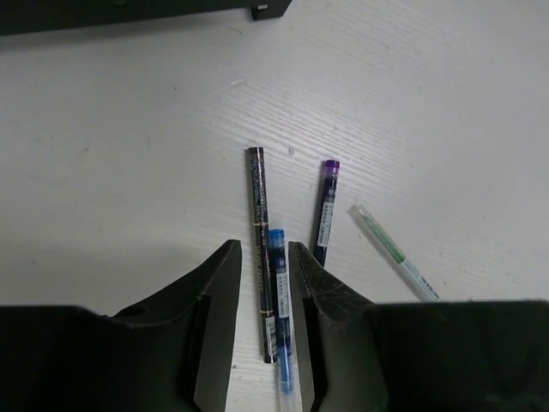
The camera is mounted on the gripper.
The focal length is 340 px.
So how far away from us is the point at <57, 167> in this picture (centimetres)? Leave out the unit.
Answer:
18.5
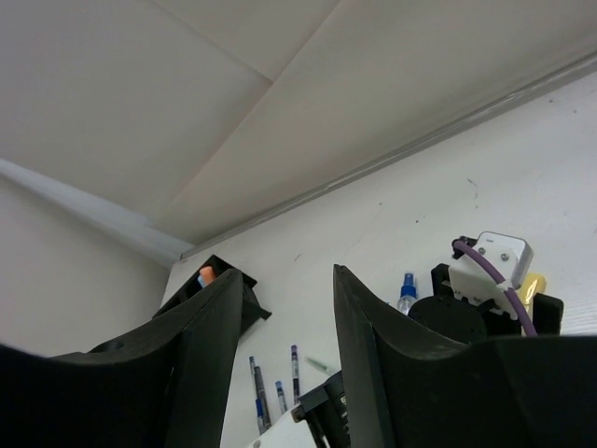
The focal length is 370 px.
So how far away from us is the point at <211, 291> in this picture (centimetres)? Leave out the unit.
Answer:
11.4
